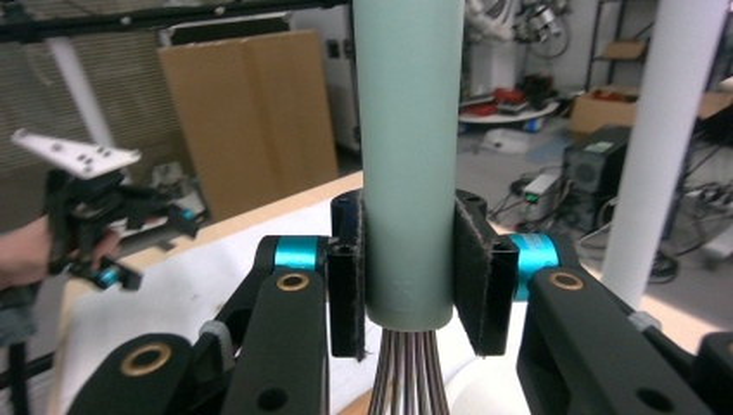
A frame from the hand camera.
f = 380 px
**the pole at pixel 666,130 or the green handle at pixel 408,130 nearer to camera
A. the pole
B. the green handle**
B.

**Please tell me whether point 102,52 or point 422,268 is farther from the camera.
A. point 422,268
B. point 102,52**
B.

**Nearer to camera: point 683,310, or point 18,343?
A. point 683,310
B. point 18,343**
B.

**How far is point 604,132 from where the picture was taken?
A. 1.61m
B. 0.98m
C. 4.36m
D. 2.65m**
A.

**What depth would a depth sensor at the camera report for point 522,64?
A. 1.61m
B. 3.07m
C. 0.44m
D. 0.84m**
B.

**Tell me the distance between point 422,268 and the green handle at pixel 408,130.
A. 0.07m
B. 0.03m
C. 0.05m
D. 0.02m**
B.

**Based on this photo, what's the distance between the pole at pixel 666,130 and point 604,132?
A. 0.72m
B. 2.71m
C. 1.12m
D. 1.74m**
D.

**Judging from the image, how far is point 522,64 from point 18,343?
A. 3.40m
B. 5.08m**
A.

